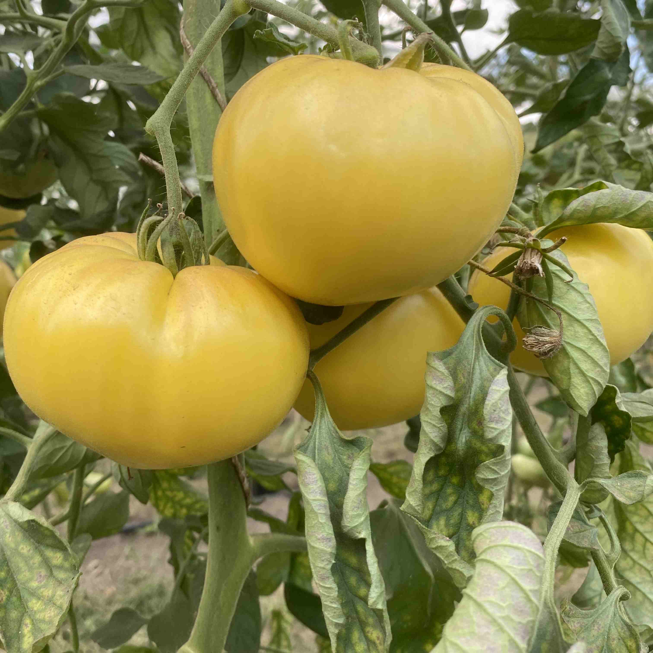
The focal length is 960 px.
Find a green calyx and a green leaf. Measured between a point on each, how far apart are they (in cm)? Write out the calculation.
Green calyx: at (170, 240), depth ≈ 31.7 cm
Green leaf: at (462, 447), depth ≈ 31.0 cm
Gap in the image plane ≈ 11.7 cm
Depth gap = 31.7 − 31.0 = 0.7 cm
Distance = √(gap in the image plane² + depth gap²) = √(11.7² + 0.7²) = 11.7 cm
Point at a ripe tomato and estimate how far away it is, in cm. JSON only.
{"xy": [364, 175], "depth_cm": 28.3}
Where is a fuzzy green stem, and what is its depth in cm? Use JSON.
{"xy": [348, 331], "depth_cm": 34.4}
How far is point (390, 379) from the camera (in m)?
0.361
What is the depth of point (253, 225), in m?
0.303
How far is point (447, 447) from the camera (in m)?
0.313
